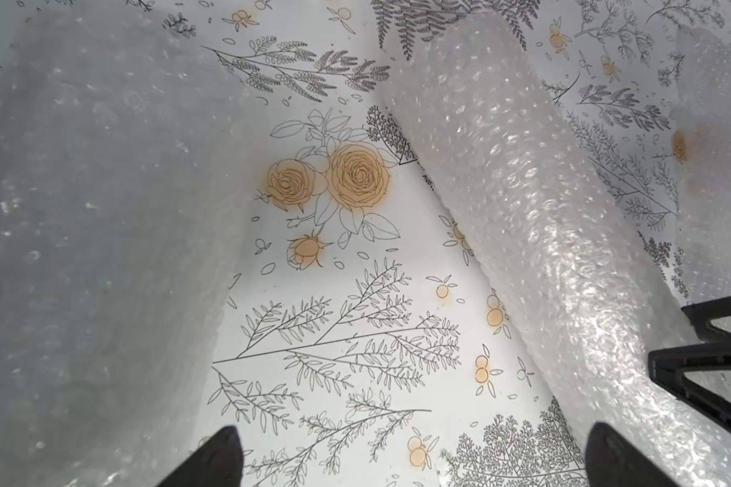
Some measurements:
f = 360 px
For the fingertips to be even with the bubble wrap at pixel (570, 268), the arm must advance 102 millimeters.
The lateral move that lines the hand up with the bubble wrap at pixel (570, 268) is 85 millimeters right.
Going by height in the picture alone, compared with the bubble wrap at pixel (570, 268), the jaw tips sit lower.
